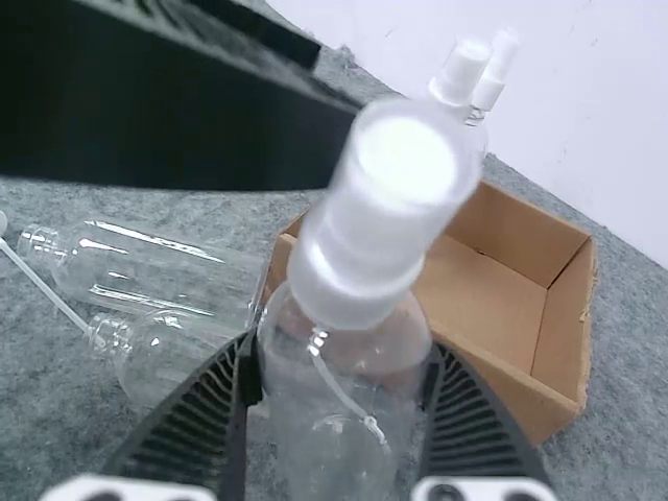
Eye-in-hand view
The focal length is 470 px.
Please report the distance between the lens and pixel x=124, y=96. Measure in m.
Around 0.053 m.
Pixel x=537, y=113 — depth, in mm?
Roughly 448 mm from the viewpoint.
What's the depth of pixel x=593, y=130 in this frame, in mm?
I'd say 423 mm.
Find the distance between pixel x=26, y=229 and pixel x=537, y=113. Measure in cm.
About 42.1 cm, straight-line.
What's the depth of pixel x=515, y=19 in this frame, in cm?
Roughly 43.1 cm.
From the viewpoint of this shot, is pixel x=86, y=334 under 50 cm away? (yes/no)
Yes
